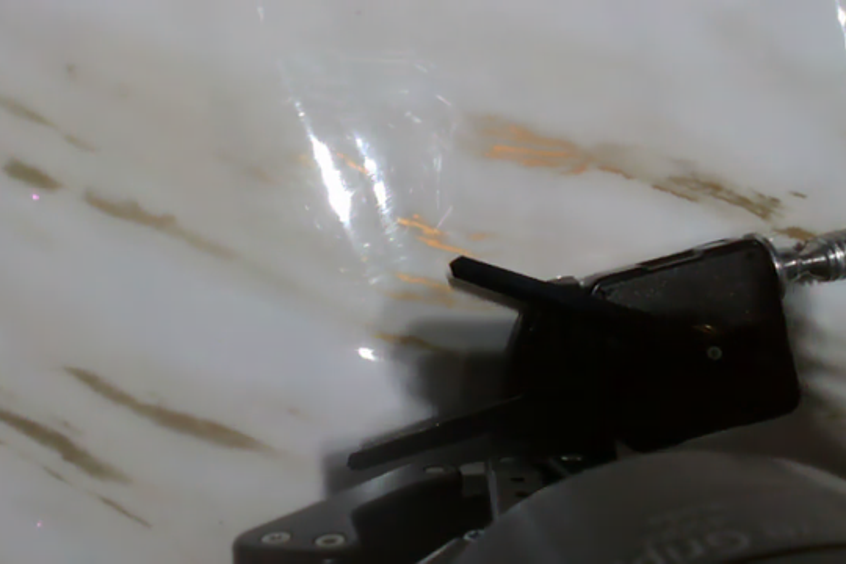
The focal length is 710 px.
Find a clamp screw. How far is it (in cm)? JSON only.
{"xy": [840, 249], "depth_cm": 22.0}
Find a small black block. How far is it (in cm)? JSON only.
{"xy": [708, 293], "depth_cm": 21.1}
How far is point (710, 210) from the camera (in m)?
0.237
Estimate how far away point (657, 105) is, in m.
0.236
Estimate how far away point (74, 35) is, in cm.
23.7
